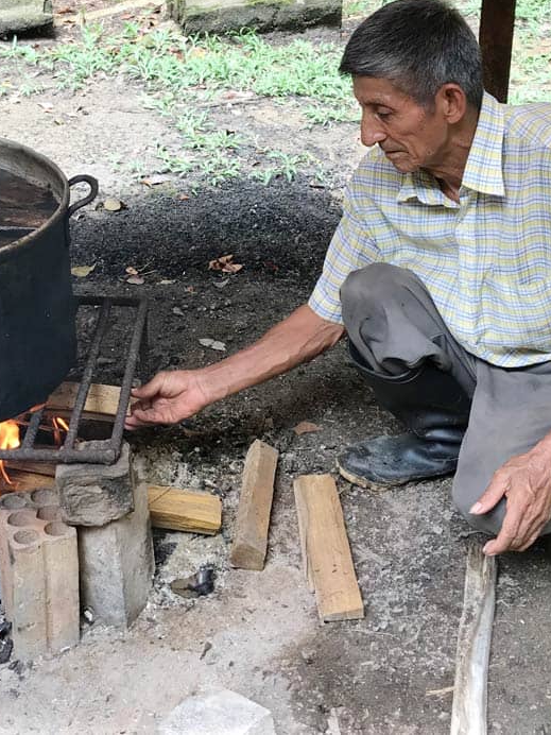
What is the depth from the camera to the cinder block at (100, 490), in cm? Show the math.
Edge pixels: (59, 502), (136, 478)
True size parallel to the image plane ≈ 19.9 cm
Size in the image = √((136 - 59)² + (502 - 478)²) = 81 px
Focal length ≈ 1090 px
Depth = focal length · true size / size in the image = 1090 · 19.9 / 81 = 267.8 cm
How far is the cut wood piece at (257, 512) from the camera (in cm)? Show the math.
Edge pixels: (261, 441), (246, 569)
True size parallel to the image plane ≈ 38.0 cm
Size in the image = √((261 - 246)² + (569 - 441)²) = 129 px
Depth = focal length · true size / size in the image = 1090 · 38.0 / 129 = 321.1 cm
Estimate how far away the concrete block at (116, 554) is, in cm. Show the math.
Edge pixels: (135, 486), (140, 613)
True size parallel to the image plane ≈ 32.9 cm
Size in the image = √((140 - 135)² + (613 - 486)²) = 127 px
Depth = focal length · true size / size in the image = 1090 · 32.9 / 127 = 282.4 cm
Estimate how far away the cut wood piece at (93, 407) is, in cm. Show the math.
Edge pixels: (49, 397), (118, 403)
True size parallel to the image plane ≈ 20.1 cm
Size in the image = √((118 - 49)² + (403 - 397)²) = 69 px
Depth = focal length · true size / size in the image = 1090 · 20.1 / 69 = 317.5 cm
